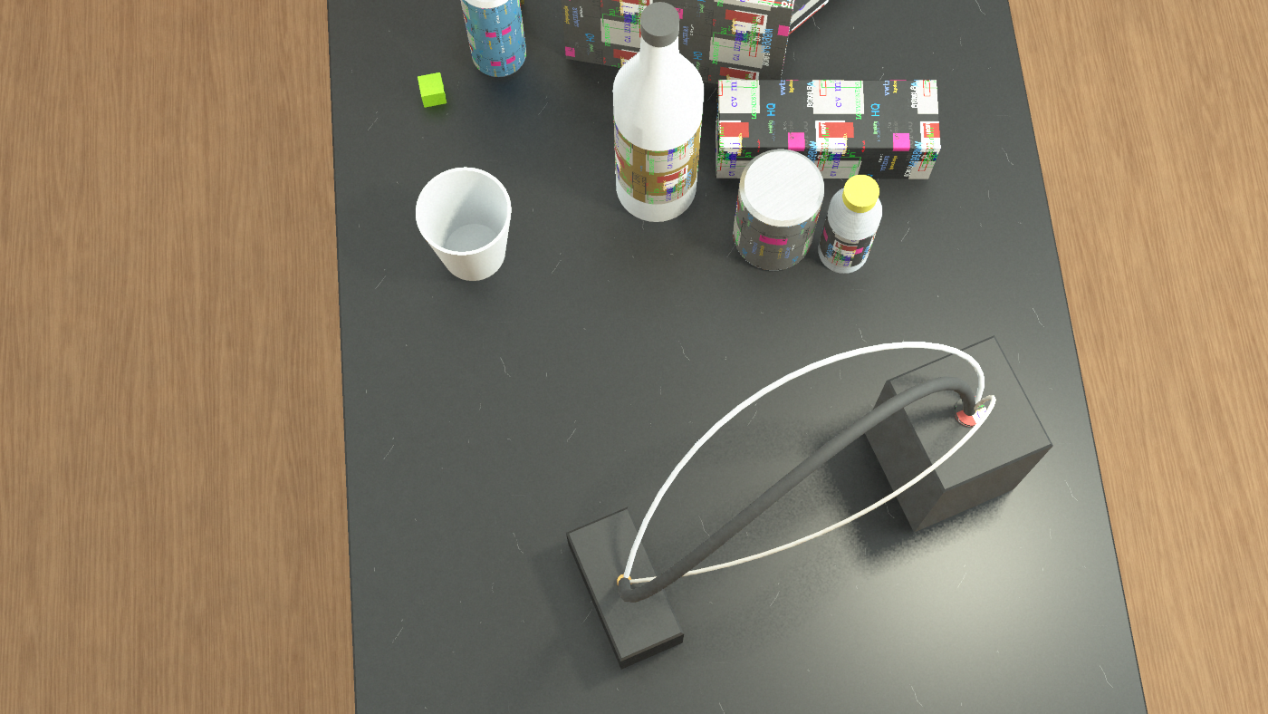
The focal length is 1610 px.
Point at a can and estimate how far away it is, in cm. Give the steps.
Location: (777, 208)
Edges: (736, 204), (818, 215)
Span in pixels = √((818 − 736)² + (215 − 204)²) = 83 px
True span ≈ 7.1 cm
Depth = focal length × true span / span in pixels = 1610 × 7.1 / 83 = 137.7 cm
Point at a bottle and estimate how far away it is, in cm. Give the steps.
Location: (850, 225)
Edges: (826, 215), (875, 231)
Span in pixels = √((875 − 826)² + (231 − 215)²) = 52 px
True span ≈ 4.5 cm
Depth = focal length × true span / span in pixels = 1610 × 4.5 / 52 = 139.3 cm
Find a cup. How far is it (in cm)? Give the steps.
Location: (465, 221)
Edges: (437, 176), (502, 263)
Span in pixels = √((502 − 437)² + (263 − 176)²) = 109 px
True span ≈ 9.7 cm
Depth = focal length × true span / span in pixels = 1610 × 9.7 / 109 = 143.3 cm
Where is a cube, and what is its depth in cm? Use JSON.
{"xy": [432, 90], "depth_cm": 152.5}
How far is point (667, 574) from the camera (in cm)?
119.7
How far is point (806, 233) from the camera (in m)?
1.424
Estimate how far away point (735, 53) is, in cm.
148.7
